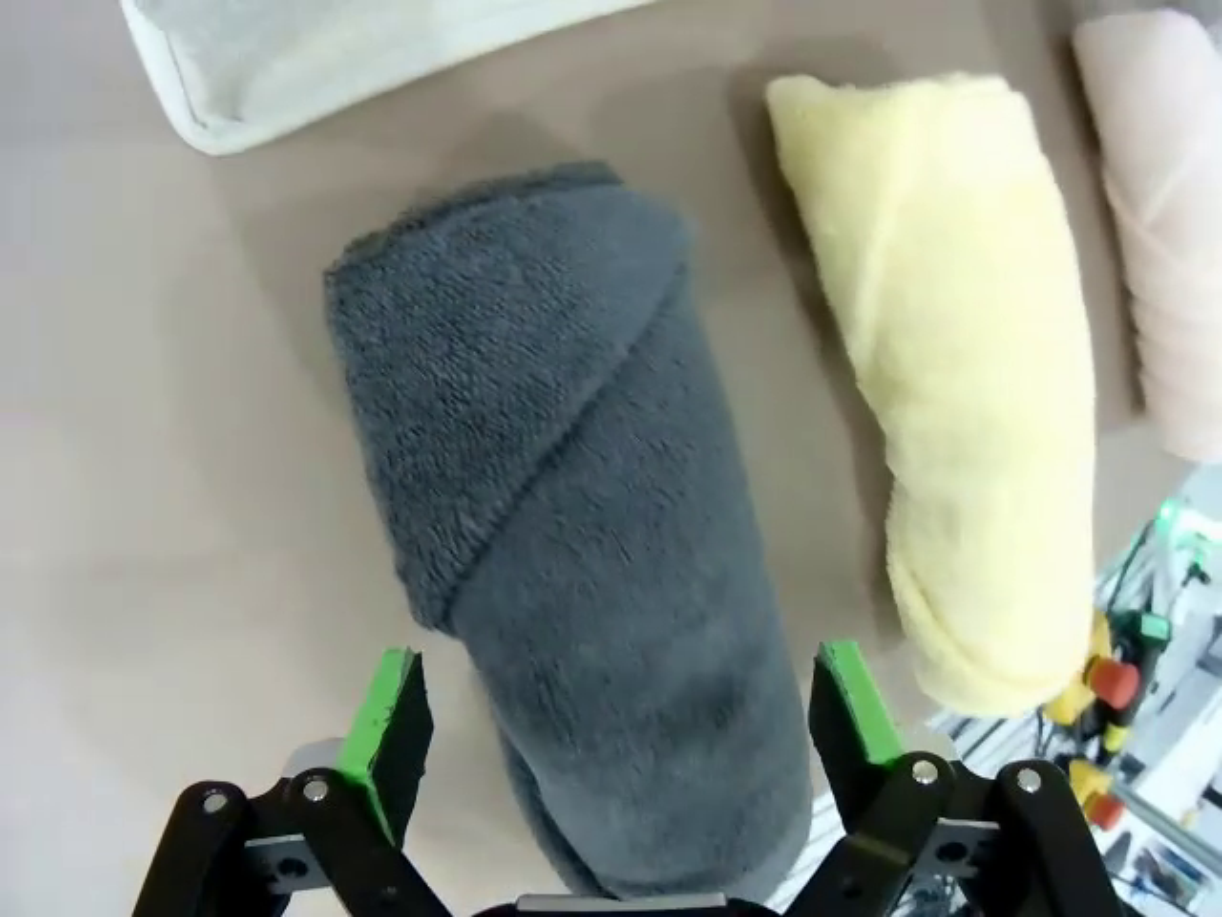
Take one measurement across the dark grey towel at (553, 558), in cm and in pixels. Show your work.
Actual span ~ 8.2 cm
Opposite edges: (407, 596), (753, 508)
Span in the image = sqrt((753 - 407)**2 + (596 - 508)**2) = 357 px
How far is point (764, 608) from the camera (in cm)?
17.0
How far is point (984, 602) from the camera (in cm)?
20.1
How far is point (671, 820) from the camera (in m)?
0.164
